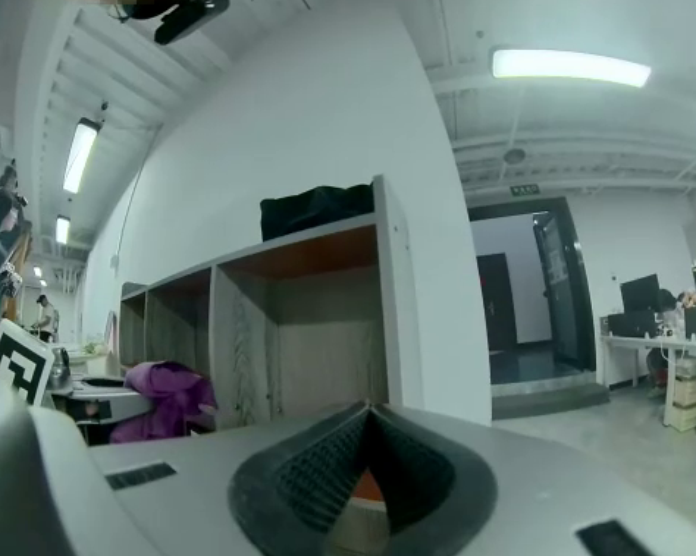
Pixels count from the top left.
Estimate depth: the spot at pixel <538, 172>. In m, please. Return JSON.
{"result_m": 2.102}

In this picture, how far from the camera is the spot at pixel <263, 148>? In m, please. Return JSON.
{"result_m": 0.543}

Looking at this photo, what's the depth of the spot at pixel <466, 398>? In m, please. Return JSON.
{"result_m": 0.243}

How far away from the viewer does the spot at pixel <288, 214> sit? In m, please. Return JSON.
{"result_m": 0.326}

